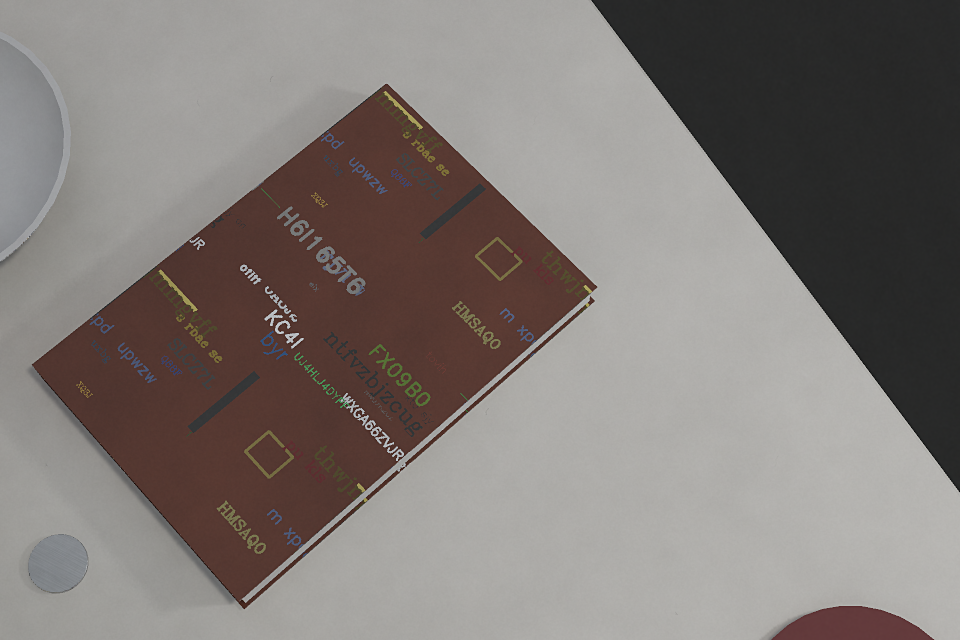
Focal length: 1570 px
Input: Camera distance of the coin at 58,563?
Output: It's 64.4 cm away.
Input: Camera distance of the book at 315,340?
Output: It's 66.5 cm away.
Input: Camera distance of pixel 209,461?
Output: It's 64.5 cm away.
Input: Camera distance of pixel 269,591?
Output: It's 64.2 cm away.
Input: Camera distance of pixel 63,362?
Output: It's 66.1 cm away.
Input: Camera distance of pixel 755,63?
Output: It's 121.8 cm away.
